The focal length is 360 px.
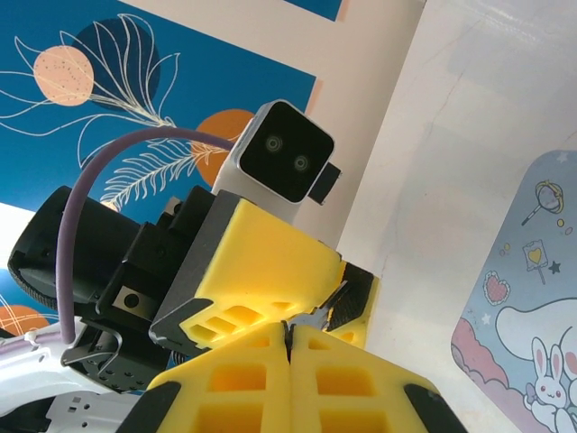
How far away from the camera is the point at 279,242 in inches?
4.04

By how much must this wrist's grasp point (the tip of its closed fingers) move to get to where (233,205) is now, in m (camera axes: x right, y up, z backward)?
(-0.018, 0.037, -0.017)

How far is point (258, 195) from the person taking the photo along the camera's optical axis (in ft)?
0.60

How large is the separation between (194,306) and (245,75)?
0.64 m

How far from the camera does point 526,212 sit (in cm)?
18.6

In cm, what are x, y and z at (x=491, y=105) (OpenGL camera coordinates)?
(21.0, 11.3, -35.9)

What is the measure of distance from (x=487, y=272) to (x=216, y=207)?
0.16 meters

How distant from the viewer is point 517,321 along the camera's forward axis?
0.17 m

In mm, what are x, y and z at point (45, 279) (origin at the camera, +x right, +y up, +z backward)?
(-138, -36, -200)

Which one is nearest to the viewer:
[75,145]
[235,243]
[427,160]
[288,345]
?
[288,345]

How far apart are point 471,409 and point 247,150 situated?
0.26m

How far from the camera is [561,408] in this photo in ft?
0.47

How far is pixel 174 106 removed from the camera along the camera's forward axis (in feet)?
2.17

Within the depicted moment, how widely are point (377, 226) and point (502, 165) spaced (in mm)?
230

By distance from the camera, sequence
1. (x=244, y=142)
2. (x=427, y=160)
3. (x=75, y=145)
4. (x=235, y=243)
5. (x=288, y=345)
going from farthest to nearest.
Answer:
(x=75, y=145) → (x=427, y=160) → (x=244, y=142) → (x=235, y=243) → (x=288, y=345)

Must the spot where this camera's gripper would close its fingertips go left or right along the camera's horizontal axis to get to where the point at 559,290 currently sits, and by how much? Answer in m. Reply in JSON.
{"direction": "right", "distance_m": 0.121}

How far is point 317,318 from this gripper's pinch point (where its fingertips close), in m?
0.02

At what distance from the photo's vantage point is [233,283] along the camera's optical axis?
9.9 centimetres

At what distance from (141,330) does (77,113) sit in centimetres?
62.9

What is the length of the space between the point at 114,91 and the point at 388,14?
541mm

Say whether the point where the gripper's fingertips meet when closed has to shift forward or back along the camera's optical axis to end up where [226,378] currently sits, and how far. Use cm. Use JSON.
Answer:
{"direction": "back", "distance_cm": 2.2}

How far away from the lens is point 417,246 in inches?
16.21

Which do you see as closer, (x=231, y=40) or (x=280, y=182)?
(x=280, y=182)

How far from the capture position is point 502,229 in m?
0.20

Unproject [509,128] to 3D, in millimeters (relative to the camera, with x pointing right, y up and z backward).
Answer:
(206, 81, -324)

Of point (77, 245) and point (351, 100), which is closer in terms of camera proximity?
point (77, 245)

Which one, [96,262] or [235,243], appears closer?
[235,243]
